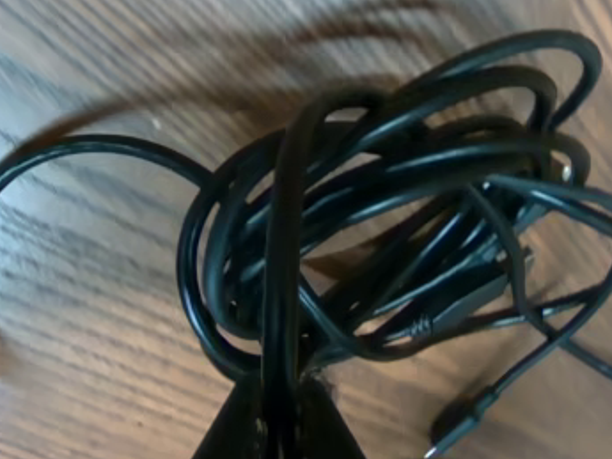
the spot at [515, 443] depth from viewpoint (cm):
26.8
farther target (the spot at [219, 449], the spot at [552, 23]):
spot at [552, 23]
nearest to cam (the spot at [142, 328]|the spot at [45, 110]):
spot at [45, 110]
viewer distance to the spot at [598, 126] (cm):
18.7
